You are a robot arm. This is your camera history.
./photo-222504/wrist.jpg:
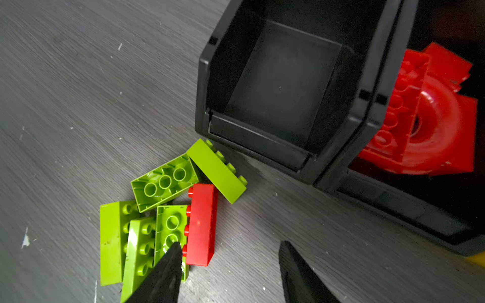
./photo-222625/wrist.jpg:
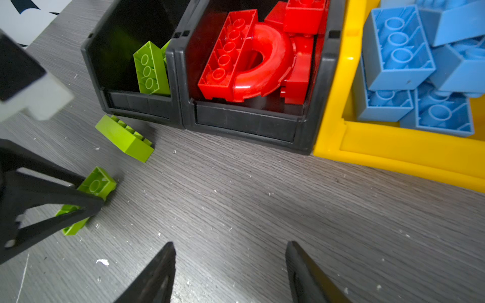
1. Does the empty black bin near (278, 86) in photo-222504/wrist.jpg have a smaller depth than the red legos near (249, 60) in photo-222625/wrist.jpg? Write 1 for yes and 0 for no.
0
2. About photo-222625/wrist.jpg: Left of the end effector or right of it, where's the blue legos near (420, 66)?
right
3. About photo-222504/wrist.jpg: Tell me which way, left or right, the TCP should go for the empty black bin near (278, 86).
right
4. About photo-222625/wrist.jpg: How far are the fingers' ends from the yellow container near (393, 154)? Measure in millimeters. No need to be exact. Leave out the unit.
121
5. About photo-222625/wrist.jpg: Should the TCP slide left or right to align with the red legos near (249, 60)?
right
